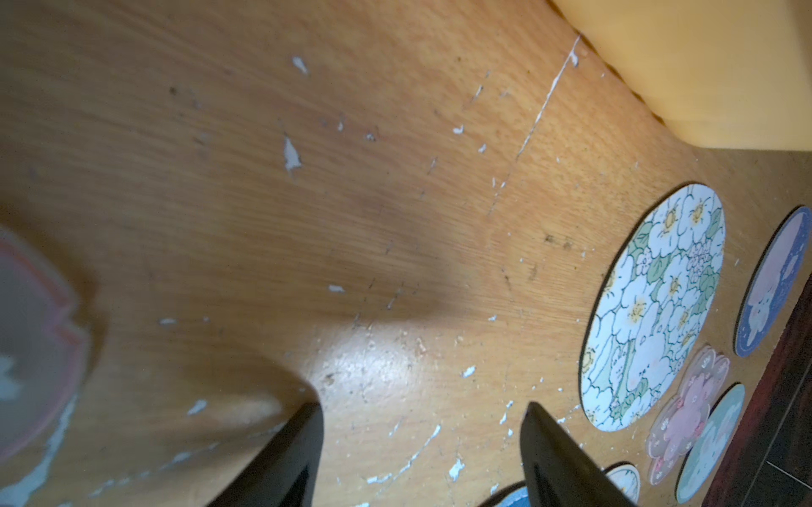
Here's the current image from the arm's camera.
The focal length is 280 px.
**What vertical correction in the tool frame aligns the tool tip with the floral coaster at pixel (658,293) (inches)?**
1.1 inches down

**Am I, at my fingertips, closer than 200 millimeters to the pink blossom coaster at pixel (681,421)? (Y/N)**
N

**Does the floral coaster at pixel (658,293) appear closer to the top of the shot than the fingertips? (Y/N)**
Y

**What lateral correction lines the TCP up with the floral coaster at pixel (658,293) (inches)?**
7.1 inches to the right

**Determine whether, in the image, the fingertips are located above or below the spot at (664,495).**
above

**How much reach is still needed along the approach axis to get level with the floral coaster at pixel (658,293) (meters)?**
0.107 meters

